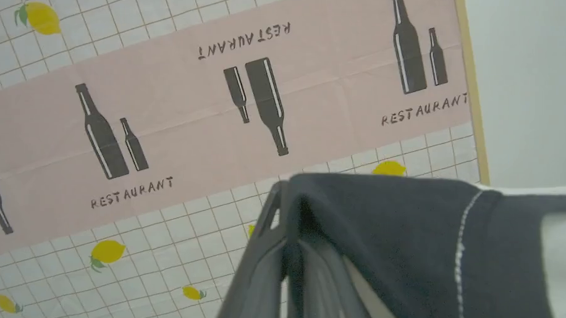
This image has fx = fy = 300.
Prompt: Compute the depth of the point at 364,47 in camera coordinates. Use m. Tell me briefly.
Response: The camera sees the point at 364,47 at a depth of 0.551 m.

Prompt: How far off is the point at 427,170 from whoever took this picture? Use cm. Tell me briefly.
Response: Seen from the camera, the point at 427,170 lies at a depth of 59.7 cm.

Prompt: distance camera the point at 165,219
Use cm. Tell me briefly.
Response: The point at 165,219 is at a depth of 59.7 cm.

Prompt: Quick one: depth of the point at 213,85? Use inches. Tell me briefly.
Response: Measured from the camera, the point at 213,85 is 21.7 in away.

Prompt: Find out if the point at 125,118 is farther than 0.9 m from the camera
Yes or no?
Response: No

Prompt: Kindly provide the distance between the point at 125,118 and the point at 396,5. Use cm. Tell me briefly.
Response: The estimated distance from the point at 396,5 to the point at 125,118 is 52.9 cm.

